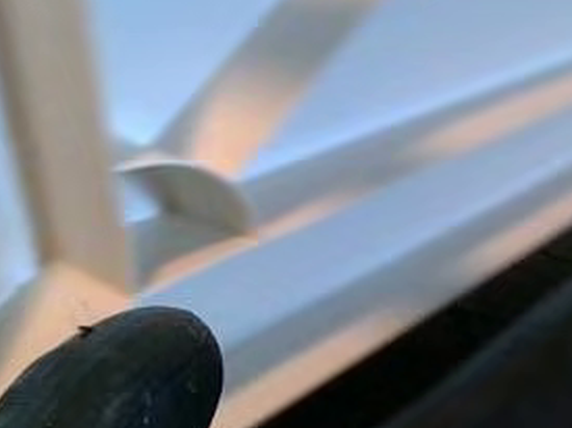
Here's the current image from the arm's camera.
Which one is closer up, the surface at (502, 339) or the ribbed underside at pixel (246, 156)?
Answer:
The ribbed underside at pixel (246, 156)
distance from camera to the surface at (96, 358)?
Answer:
0.081 m
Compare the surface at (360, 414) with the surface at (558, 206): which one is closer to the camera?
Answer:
The surface at (360, 414)
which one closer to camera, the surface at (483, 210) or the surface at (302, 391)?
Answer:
The surface at (302, 391)
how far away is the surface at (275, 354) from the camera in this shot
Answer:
0.260 m
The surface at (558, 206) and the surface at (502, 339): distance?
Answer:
0.115 m
